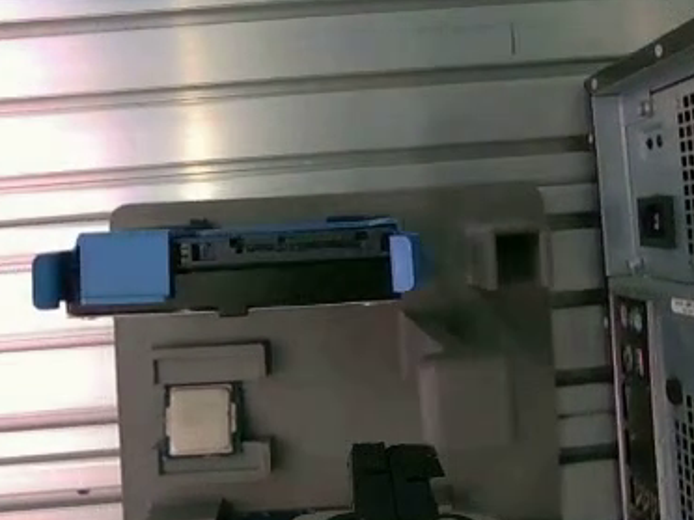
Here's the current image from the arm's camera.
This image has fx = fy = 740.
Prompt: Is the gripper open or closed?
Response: The gripper looks closed, with its black fingers together.

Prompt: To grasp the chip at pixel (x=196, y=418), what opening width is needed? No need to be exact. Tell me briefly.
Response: About 3 cm.

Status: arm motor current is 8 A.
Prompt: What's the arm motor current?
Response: 8 A

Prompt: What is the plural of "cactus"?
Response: Cacti or cactuses

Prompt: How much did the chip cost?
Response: I can't tell its price from the photo.

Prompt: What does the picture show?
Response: A gray fixture holding a square silver chip and a blue and black part sits on a ridged metal surface, with a computer case at the right and a black gripper at the bottom.

